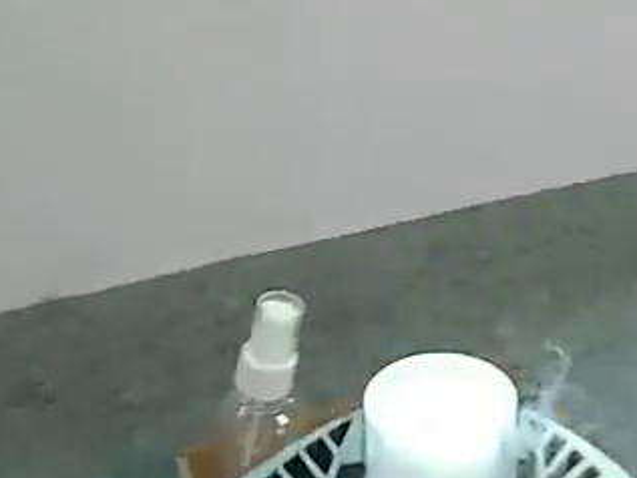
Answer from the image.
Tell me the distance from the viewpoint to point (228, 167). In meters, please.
About 0.522 meters from the camera.
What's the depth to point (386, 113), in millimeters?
Approximately 534 millimeters.
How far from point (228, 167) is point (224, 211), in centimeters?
Estimated: 3.0 centimeters.
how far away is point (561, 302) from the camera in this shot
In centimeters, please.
Approximately 55.4 centimeters.
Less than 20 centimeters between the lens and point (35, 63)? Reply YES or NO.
NO.
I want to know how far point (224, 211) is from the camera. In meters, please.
I'd say 0.540 meters.
